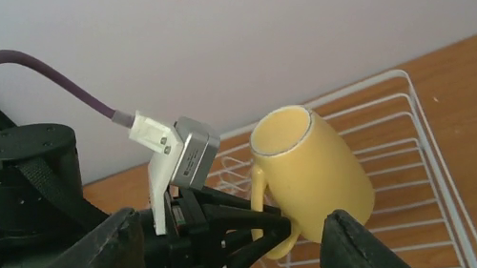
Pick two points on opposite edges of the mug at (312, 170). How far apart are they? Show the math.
Actual span ≈ 9.0 cm
Edge pixels: (251, 194), (353, 155)
Apparent span = √((353 - 251)² + (194 - 155)²) = 109 px
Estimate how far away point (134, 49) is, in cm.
77.0
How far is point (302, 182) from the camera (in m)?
0.285
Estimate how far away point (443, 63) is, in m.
0.628
